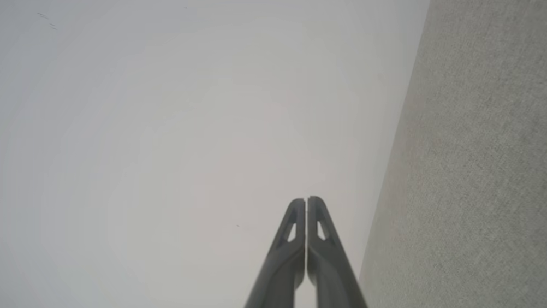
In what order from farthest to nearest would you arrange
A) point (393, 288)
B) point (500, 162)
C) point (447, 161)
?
point (393, 288) > point (447, 161) > point (500, 162)

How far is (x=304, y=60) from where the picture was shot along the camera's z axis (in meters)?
0.460

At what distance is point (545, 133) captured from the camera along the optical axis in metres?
0.130

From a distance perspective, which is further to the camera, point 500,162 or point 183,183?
point 183,183

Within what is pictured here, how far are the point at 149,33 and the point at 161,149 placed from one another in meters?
0.205

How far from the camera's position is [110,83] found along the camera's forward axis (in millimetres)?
483

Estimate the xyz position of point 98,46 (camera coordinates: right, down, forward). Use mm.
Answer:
(-278, -172, 457)

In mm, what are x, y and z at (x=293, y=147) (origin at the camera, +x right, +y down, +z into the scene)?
(41, -12, 528)

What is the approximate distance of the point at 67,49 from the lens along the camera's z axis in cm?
46.2

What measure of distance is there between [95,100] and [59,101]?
2.71 inches

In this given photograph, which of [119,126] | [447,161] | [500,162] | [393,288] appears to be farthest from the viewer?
[119,126]

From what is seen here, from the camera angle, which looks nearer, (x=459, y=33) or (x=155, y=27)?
(x=459, y=33)

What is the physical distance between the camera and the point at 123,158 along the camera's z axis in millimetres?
552

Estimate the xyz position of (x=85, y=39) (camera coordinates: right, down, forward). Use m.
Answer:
(-0.297, -0.181, 0.453)

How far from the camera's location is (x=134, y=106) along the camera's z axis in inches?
19.61

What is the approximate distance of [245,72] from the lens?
469 mm

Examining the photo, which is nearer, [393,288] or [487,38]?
[487,38]

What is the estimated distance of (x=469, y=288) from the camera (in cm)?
18.6

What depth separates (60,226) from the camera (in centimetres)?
63.1

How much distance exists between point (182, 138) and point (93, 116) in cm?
15.9

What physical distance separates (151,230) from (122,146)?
205 mm

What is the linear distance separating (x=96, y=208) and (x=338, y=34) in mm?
602

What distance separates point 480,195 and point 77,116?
614 mm
